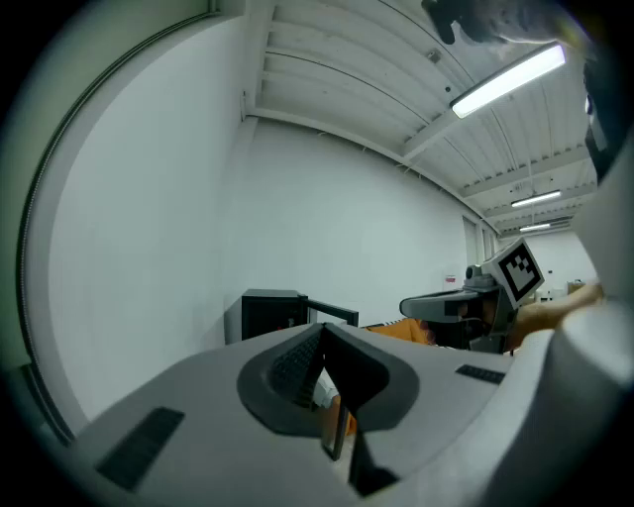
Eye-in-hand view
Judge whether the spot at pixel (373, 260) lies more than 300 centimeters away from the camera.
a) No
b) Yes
a
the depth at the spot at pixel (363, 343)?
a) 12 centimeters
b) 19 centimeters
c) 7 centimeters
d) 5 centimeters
c
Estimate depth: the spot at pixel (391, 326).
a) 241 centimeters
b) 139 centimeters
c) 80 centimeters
b
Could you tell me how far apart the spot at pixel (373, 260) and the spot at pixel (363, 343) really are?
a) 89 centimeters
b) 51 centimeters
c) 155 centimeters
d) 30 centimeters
c
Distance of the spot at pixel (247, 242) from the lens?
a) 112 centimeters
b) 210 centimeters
a
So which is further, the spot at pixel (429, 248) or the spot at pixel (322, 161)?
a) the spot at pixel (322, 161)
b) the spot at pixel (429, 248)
b
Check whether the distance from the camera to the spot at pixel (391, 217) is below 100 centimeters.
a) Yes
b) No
b
